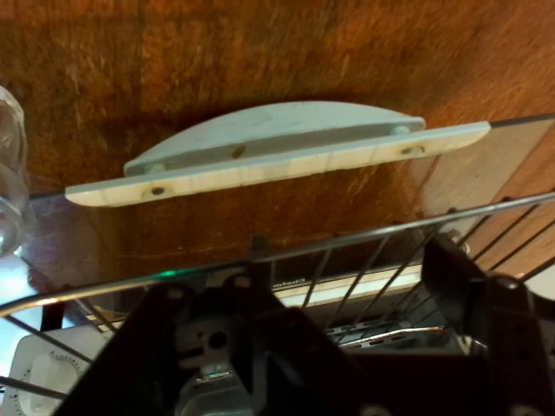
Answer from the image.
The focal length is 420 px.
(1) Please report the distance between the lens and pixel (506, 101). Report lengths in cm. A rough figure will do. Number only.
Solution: 25
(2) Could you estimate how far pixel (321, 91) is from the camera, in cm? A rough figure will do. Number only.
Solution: 22
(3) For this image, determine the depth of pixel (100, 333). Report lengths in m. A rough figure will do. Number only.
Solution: 0.33
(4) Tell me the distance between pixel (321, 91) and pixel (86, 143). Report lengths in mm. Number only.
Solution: 122
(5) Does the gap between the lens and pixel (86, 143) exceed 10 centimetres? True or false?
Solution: true
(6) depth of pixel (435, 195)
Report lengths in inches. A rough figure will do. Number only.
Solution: 13
